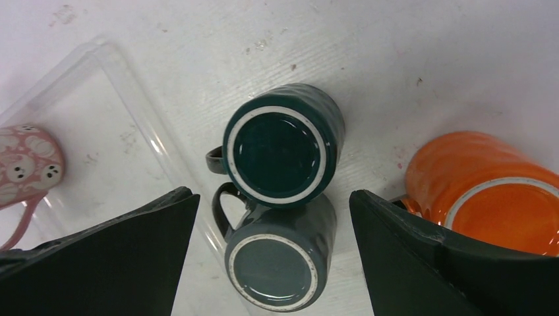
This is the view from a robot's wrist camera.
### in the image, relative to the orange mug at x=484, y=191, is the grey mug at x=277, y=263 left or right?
left

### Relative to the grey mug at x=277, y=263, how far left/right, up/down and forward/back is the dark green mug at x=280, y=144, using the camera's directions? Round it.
right by 0.00 m, up by 0.09 m, back by 0.03 m

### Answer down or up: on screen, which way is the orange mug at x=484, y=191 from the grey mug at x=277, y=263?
up

